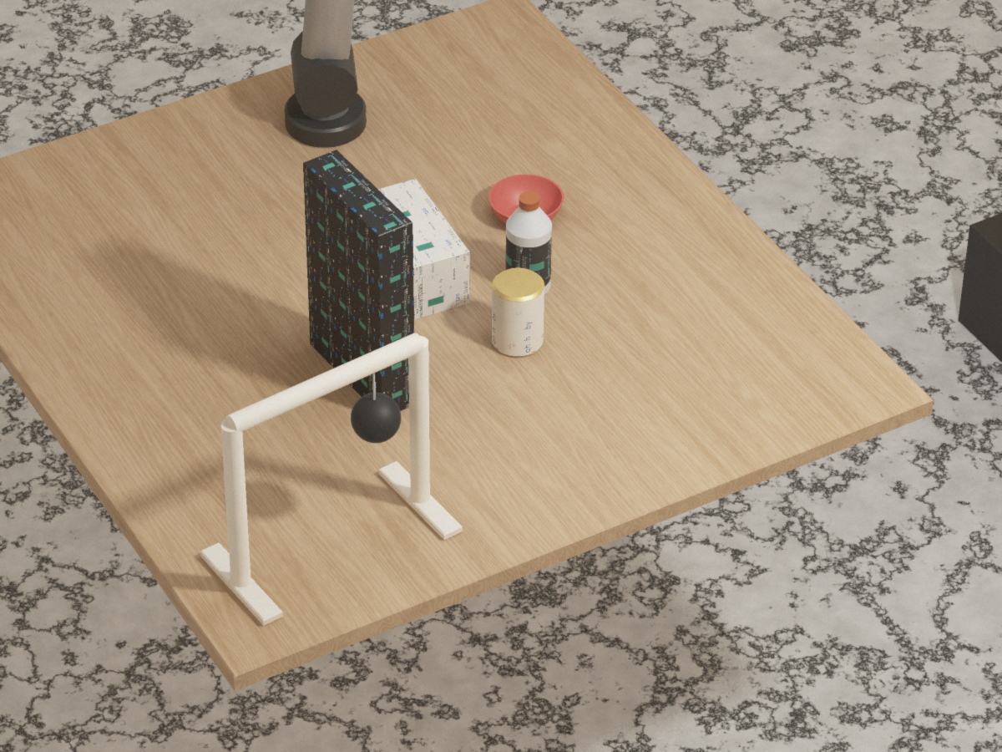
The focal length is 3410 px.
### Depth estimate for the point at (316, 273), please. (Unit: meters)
4.78 m

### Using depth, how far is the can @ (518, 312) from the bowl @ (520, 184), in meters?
0.38 m

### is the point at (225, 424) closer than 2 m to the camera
no

